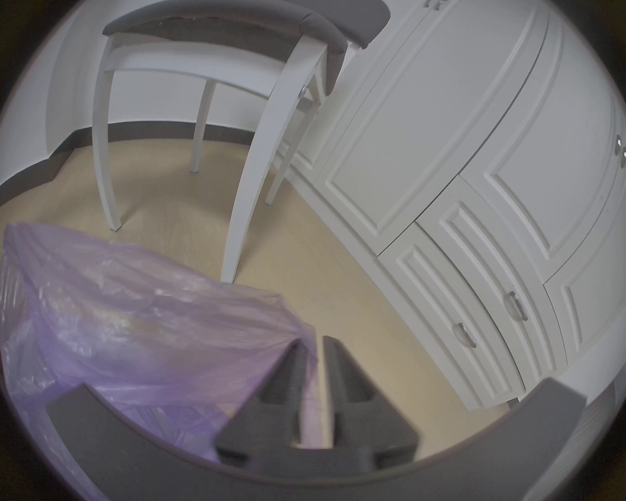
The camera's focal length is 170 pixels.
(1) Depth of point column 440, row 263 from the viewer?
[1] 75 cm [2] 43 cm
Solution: 2
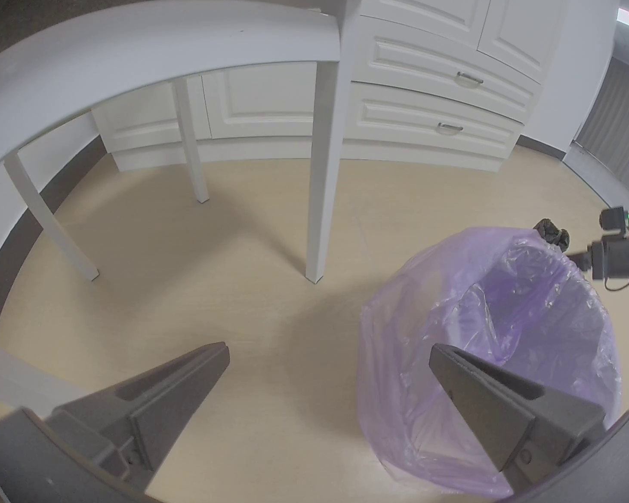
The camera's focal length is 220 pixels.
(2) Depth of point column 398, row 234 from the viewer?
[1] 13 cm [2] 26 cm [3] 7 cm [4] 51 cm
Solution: 4
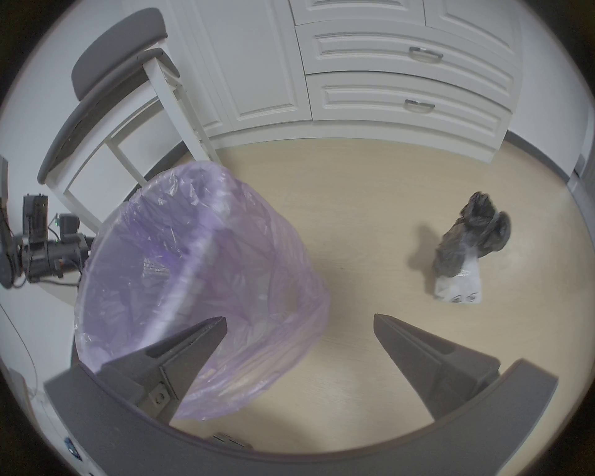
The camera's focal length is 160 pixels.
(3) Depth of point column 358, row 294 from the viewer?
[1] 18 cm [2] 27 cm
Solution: 2
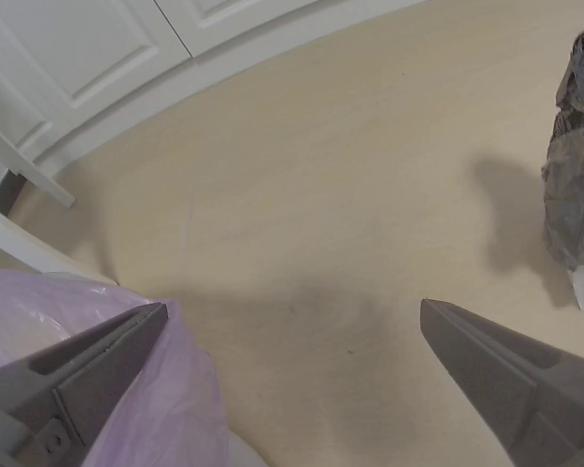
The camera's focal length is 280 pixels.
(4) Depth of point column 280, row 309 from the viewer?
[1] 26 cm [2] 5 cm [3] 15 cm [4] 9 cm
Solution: 1
